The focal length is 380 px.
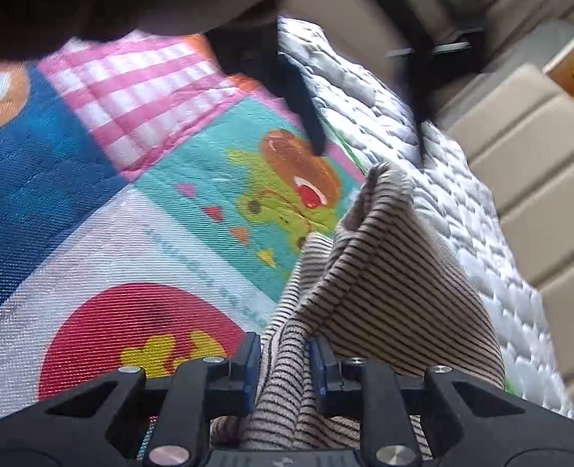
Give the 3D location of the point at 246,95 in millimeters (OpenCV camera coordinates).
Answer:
(-40, -136, 360)

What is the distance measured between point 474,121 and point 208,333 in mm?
918

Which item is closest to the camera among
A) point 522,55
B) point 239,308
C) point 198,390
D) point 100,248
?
point 198,390

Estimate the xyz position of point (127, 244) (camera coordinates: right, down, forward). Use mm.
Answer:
(-83, 5, 188)

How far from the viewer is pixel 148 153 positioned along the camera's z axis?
0.771 ft

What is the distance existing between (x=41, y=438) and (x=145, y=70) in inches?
11.14

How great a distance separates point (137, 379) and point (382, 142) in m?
0.504

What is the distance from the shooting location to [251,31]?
14.7 centimetres

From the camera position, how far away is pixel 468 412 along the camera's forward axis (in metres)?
0.065

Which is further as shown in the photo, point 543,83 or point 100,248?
point 543,83

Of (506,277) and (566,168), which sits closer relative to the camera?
(506,277)

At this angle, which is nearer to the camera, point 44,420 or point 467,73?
point 44,420

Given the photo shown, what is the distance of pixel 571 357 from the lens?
46.9cm

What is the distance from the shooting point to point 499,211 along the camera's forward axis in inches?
27.99

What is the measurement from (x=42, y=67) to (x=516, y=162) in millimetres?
837

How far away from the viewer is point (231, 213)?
0.250 meters

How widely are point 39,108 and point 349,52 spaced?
139.1 cm

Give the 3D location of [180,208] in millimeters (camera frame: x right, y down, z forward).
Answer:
(-64, -15, 225)

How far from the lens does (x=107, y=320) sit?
15.8 cm

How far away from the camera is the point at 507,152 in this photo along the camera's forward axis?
0.745m

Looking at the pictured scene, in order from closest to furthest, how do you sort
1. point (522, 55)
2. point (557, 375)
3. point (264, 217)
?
point (264, 217), point (557, 375), point (522, 55)

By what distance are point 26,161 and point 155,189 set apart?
82mm

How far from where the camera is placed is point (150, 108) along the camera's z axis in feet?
0.835
